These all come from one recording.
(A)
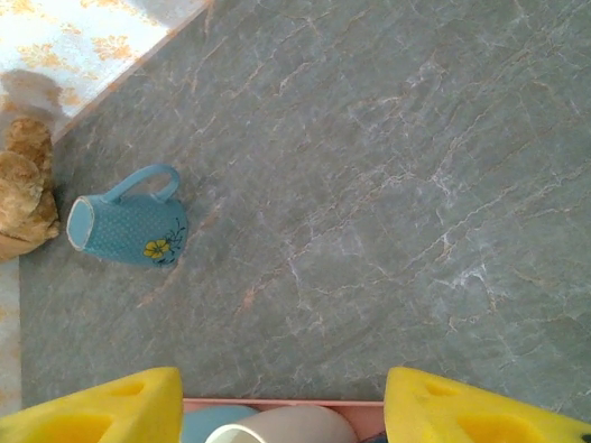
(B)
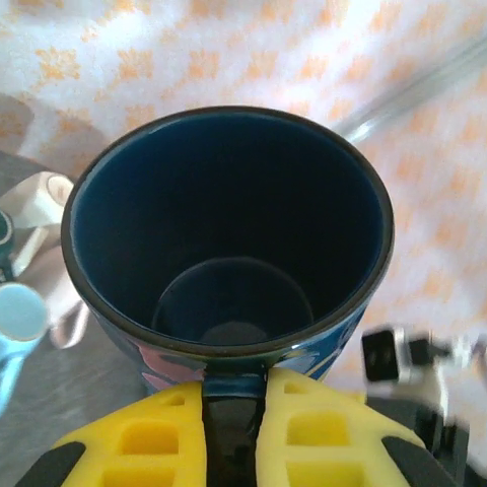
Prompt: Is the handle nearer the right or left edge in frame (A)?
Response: left

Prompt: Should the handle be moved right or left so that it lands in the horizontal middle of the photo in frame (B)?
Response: right

